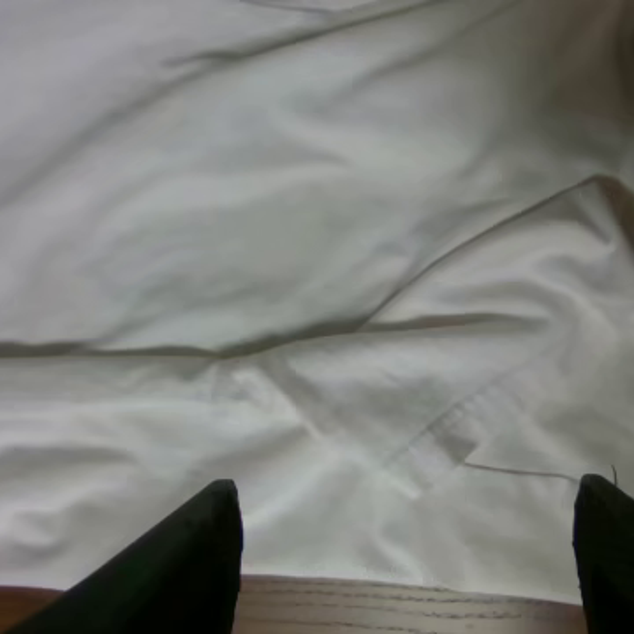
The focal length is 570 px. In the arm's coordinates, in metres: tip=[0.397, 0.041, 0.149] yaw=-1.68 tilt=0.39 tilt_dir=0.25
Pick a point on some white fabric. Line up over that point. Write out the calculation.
White fabric: pixel (250, 229)
Where the gripper would land: (456, 375)
Gap right in the image ≈ -0.093 m
Gap up in the image ≈ 0.063 m
Image right, in the arm's axes = (cos(yaw), sin(yaw)) = (cos(-1.68), sin(-1.68)) = (-0.109, -0.994)
Image up, in the arm's axes = (-sin(yaw), cos(yaw)) = (0.994, -0.109)
Move = gap right × image right + gap up × image up = -0.093 × (-0.109, -0.994) + 0.063 × (0.994, -0.109) = (0.073, 0.086) m
New position = tip + move = (0.397, 0.041) + (0.073, 0.086) = (0.470, 0.127) m
Length of the move = √(0.073² + 0.086²) = 0.113 m
Lined up to begin with (within 0.02 m)? 0.113 ≥ 0.02, so no
